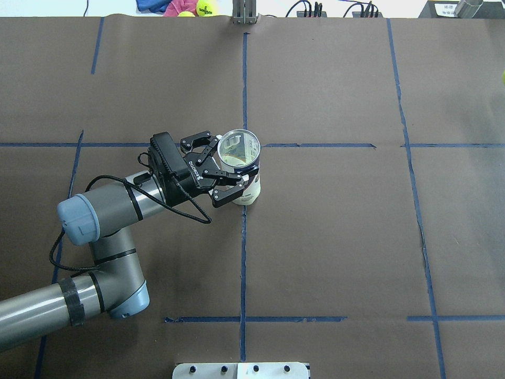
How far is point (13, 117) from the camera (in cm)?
92.3
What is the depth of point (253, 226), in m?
0.825
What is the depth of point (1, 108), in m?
0.929
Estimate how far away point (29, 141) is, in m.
0.895
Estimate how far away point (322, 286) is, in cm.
78.4
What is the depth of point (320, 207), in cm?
84.4
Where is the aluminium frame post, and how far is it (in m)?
(243, 11), 0.989 m
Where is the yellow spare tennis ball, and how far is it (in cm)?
(204, 8), 112.1 cm
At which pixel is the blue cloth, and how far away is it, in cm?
(154, 6), 117.8 cm
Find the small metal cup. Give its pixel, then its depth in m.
(464, 8), 1.077 m
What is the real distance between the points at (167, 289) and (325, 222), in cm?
37.4
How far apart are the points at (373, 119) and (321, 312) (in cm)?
49.2
